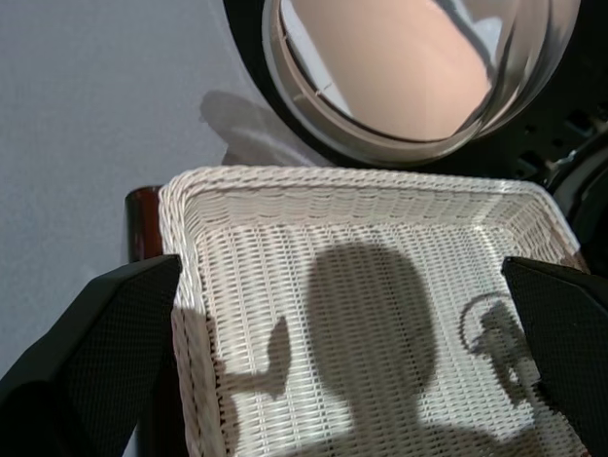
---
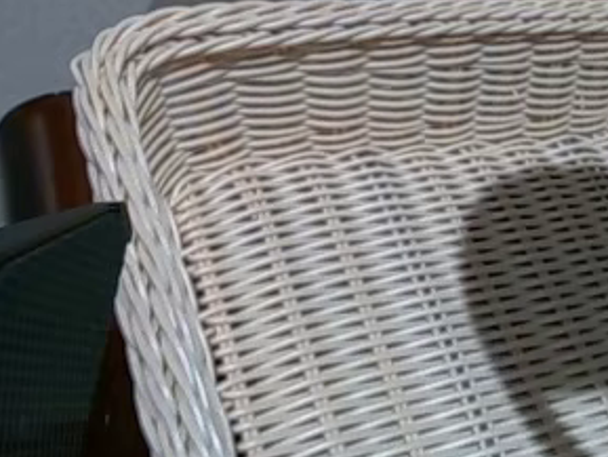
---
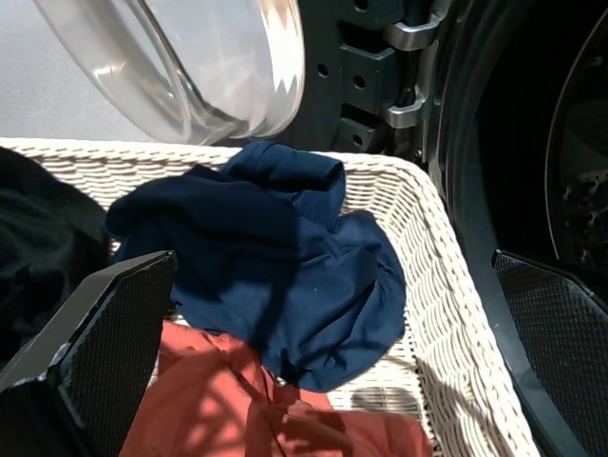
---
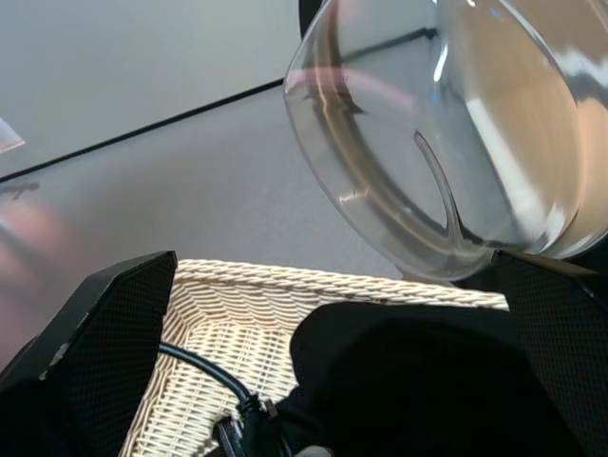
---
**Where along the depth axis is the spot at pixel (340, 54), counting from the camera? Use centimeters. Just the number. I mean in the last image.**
31.4

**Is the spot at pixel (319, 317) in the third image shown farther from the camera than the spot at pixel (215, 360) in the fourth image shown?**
No.

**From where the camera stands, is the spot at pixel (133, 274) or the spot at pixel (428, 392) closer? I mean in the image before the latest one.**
spot at pixel (133, 274)

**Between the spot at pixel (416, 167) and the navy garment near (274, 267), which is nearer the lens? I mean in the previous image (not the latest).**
navy garment near (274, 267)

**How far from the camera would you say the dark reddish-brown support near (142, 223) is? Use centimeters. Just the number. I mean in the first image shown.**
30.7

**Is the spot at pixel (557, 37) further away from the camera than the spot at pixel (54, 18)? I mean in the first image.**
No.

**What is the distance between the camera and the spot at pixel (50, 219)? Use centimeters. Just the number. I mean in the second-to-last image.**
26.5

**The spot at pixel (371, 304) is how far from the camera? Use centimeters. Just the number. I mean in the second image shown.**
29.2

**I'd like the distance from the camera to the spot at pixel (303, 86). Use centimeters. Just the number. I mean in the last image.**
34.7

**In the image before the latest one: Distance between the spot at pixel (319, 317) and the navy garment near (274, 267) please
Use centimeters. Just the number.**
4.4

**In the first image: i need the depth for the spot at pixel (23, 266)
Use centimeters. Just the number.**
56.0

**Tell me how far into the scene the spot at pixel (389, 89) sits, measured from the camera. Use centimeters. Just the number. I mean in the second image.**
30.8

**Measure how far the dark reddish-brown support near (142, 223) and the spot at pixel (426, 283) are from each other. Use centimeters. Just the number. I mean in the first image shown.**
28.5

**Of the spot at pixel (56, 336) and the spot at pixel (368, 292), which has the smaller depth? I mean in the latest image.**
spot at pixel (56, 336)

